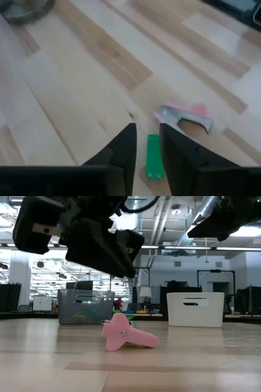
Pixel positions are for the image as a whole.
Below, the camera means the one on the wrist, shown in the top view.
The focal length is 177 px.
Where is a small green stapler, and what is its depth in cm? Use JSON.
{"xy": [154, 158], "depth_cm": 15.6}
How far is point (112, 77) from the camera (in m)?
0.225
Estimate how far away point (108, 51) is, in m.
0.246
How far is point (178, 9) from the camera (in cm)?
26.7
